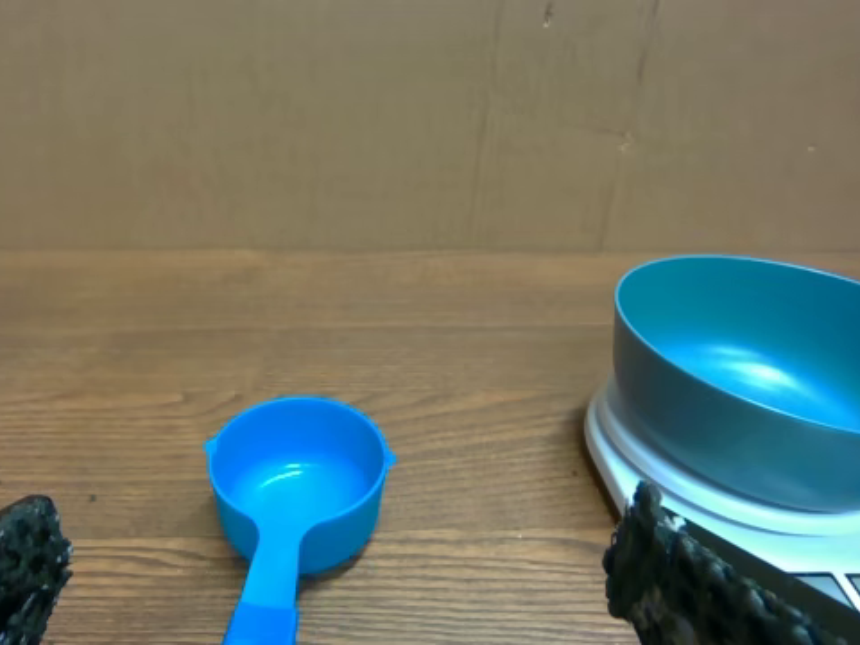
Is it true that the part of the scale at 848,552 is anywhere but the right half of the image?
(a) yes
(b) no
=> b
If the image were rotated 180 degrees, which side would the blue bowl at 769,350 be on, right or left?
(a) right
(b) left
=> b
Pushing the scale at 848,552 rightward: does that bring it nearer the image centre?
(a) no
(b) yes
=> a
